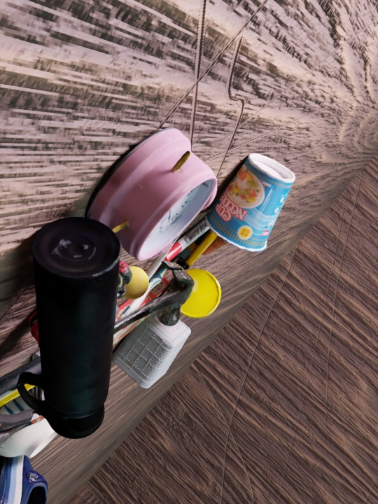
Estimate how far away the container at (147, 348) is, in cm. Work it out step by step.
Edges: (179, 310), (123, 370)
Real size across the view ≈ 14.8 cm
Size in the image = sqrt((179 - 123)^2 + (370 - 310)^2) = 82 px
Focal length ≈ 640 px
Distance from the camera = focal length * real size / size in the image = 640 * 14.8 / 82 = 115.5 cm
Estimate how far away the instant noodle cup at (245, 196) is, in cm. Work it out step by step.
Edges: (272, 158), (230, 243)
Real size across the view ≈ 13.1 cm
Size in the image = sqrt((272 - 230)^2 + (243 - 158)^2) = 95 px
Distance from the camera = focal length * real size / size in the image = 640 * 13.1 / 95 = 88.3 cm
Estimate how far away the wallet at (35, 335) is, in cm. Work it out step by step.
Edges: (28, 357), (117, 310)
Real size across the view ≈ 12.7 cm
Size in the image = sqrt((117 - 28)^2 + (357 - 310)^2) = 101 px
Distance from the camera = focal length * real size / size in the image = 640 * 12.7 / 101 = 80.5 cm
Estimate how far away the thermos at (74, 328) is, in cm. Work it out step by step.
Edges: (80, 217), (60, 435)
Real size across the view ≈ 19.5 cm
Size in the image = sqrt((80 - 60)^2 + (435 - 217)^2) = 219 px
Distance from the camera = focal length * real size / size in the image = 640 * 19.5 / 219 = 57.0 cm
